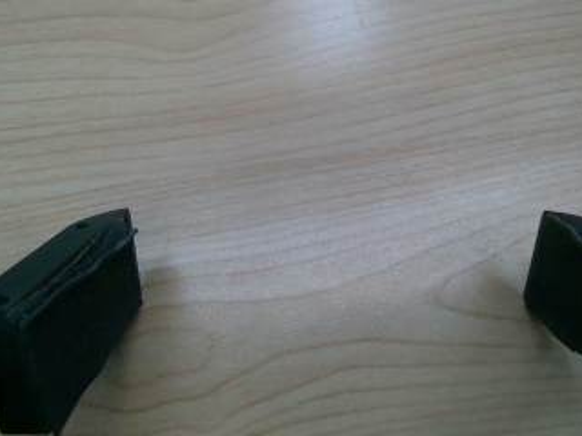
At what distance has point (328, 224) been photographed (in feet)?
0.352

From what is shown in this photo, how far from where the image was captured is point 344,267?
0.336 ft

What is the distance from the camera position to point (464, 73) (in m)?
0.128

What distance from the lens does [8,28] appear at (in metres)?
0.138

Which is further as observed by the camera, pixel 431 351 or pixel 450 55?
pixel 450 55

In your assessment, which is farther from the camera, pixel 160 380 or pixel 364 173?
pixel 364 173

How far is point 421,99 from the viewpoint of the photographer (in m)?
0.124

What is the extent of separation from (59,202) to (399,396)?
0.103 meters

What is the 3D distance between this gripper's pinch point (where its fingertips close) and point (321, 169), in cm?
1.6

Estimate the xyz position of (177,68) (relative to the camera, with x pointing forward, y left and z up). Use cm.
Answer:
(13.0, 3.8, 5.0)

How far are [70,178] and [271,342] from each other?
7.5cm

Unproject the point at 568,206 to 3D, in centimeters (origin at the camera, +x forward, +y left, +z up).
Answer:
(10.9, -7.7, 0.3)

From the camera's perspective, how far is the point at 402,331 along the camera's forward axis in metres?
0.095

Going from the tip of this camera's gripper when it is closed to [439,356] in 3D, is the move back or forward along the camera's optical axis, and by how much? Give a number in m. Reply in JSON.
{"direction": "back", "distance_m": 0.019}

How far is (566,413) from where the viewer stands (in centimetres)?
8.8

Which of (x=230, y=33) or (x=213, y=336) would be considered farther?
(x=230, y=33)

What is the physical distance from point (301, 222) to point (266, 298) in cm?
2.3

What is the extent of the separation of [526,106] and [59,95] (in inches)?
5.83

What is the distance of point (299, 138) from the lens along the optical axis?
0.118 m

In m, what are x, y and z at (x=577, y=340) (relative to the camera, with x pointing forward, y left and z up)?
(0.074, -0.055, -0.023)

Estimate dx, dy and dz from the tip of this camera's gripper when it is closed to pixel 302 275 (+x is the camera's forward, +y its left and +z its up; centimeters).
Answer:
(-1.0, 0.7, -1.3)

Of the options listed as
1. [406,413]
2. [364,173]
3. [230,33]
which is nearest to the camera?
[406,413]

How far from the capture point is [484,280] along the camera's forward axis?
0.100 meters

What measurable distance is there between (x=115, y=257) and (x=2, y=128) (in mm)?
80

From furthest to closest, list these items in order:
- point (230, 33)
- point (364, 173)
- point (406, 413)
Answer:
point (230, 33) → point (364, 173) → point (406, 413)

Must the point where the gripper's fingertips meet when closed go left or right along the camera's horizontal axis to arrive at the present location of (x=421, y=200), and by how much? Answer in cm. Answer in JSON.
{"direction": "right", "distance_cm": 2.6}

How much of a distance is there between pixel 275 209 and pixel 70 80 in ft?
0.271
